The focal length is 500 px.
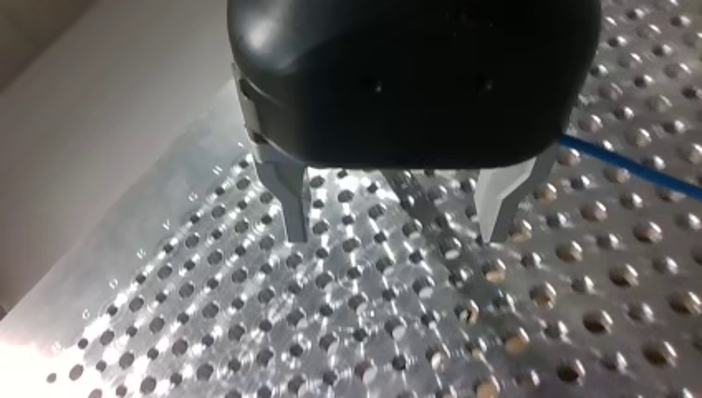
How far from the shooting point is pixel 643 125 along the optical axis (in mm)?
209

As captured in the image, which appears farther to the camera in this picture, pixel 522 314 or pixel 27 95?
pixel 27 95

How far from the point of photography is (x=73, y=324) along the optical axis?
0.824ft

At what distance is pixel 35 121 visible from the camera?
1658 mm

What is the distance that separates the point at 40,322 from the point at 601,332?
0.261 m

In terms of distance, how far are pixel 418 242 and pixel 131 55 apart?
1750 mm

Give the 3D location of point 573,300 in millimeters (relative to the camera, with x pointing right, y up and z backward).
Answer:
(77, -31, -179)

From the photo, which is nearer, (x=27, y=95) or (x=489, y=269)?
(x=489, y=269)

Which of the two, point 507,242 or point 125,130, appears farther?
point 125,130

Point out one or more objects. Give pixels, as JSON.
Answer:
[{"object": "cable", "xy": [636, 168]}]

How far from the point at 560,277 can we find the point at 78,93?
6.002ft

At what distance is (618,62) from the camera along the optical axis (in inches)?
9.10

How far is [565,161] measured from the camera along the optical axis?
213 millimetres

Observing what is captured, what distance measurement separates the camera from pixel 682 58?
221mm

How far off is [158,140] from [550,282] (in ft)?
4.499

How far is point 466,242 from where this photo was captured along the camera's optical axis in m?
0.205

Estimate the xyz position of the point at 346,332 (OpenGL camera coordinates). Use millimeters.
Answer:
(-4, -47, -201)

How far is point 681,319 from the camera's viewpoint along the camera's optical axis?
165 mm
